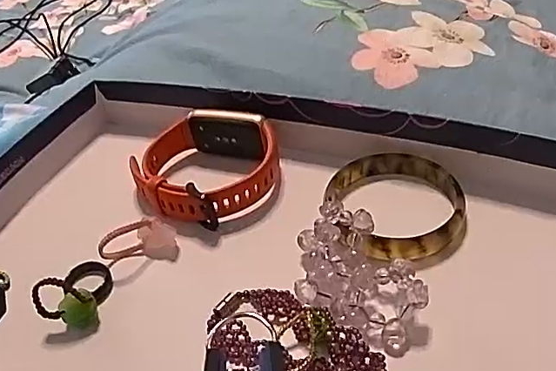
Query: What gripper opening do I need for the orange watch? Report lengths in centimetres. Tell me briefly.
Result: Around 6.8 centimeters, I'd say.
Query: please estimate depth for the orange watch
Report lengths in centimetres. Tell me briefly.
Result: 26.5 centimeters.
